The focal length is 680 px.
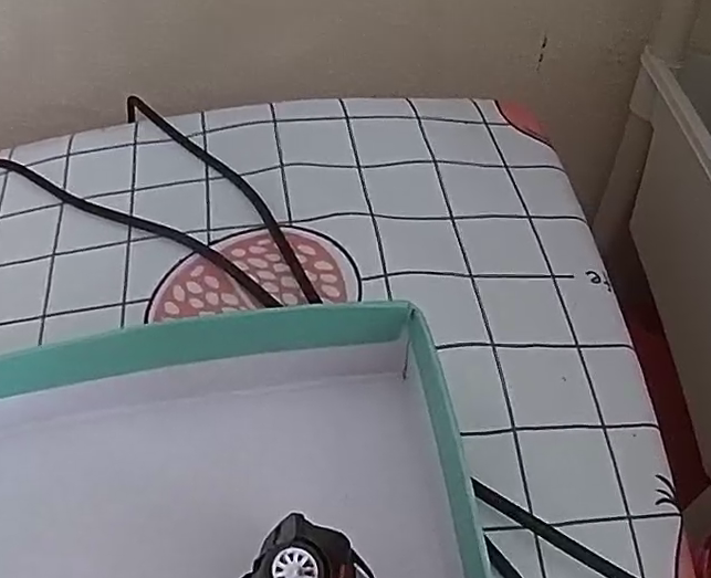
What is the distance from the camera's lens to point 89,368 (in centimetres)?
18.4

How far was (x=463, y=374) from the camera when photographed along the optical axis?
213 mm

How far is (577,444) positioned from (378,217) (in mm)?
109

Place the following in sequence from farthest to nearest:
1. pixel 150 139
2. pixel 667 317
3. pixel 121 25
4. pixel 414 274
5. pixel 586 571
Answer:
pixel 667 317
pixel 121 25
pixel 150 139
pixel 414 274
pixel 586 571

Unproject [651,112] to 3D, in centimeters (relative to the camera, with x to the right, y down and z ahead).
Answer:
(16.5, -11.0, 35.3)

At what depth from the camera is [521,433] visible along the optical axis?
0.656ft

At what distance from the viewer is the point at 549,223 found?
259 millimetres

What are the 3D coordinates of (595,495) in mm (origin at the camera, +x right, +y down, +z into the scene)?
(73, 58, 188)

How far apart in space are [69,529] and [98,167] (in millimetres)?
164

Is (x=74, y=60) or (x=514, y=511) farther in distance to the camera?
(x=74, y=60)

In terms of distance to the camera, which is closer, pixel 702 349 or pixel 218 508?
pixel 218 508

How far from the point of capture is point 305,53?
0.345 m

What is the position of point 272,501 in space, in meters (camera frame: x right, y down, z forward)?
(-0.022, 0.057, 0.174)

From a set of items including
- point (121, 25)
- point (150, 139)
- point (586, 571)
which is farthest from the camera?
point (121, 25)

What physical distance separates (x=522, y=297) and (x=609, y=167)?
0.195 metres

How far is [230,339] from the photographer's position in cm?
18.4

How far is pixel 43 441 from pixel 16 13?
25.2 centimetres

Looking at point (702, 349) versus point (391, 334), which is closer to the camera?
point (391, 334)

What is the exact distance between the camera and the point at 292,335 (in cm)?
18.4

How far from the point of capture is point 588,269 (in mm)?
246

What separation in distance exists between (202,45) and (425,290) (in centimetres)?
19.7

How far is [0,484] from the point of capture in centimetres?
17.4

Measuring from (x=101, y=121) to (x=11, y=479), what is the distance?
0.253 metres
